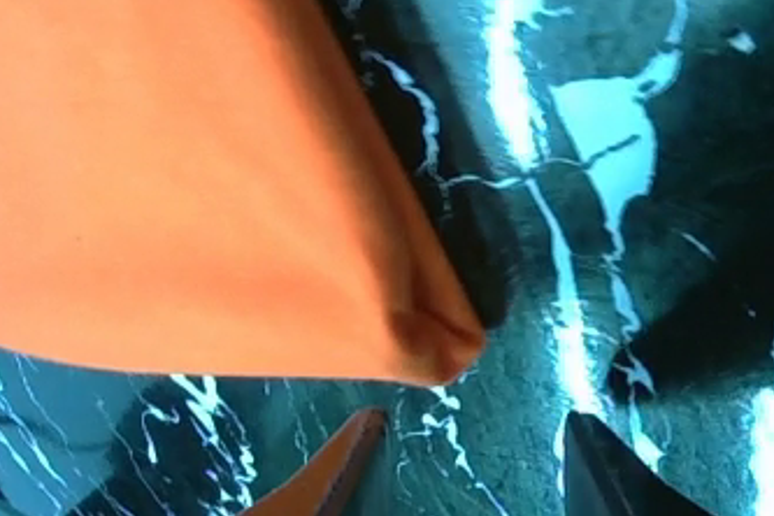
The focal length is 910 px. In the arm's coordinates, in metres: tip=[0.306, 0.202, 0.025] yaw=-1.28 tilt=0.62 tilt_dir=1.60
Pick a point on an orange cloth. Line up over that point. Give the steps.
Orange cloth: pixel (36, 36)
Going straight down, the gripper lands at: (526, 374)
Gap right in the picture: about -0.095 m
Gap up in the picture: about 0.044 m
Picture right, in the arm's axes = (cos(yaw), sin(yaw)) = (cos(-1.28), sin(-1.28)) = (0.287, -0.958)
Picture up, in the arm's axes = (-sin(yaw), cos(yaw)) = (0.958, 0.287)
Move = gap right * picture right + gap up * picture up = -0.095 * (0.287, -0.958) + 0.044 * (0.958, 0.287) = (0.015, 0.104) m
Goal = tip + move = (0.306, 0.202) + (0.015, 0.104) = (0.321, 0.306) m
Distance to move = sqrt(0.015^2 + 0.104^2) = 0.105 m
Lined up before the move (within 0.02 m)? 0.105 >= 0.02, so no
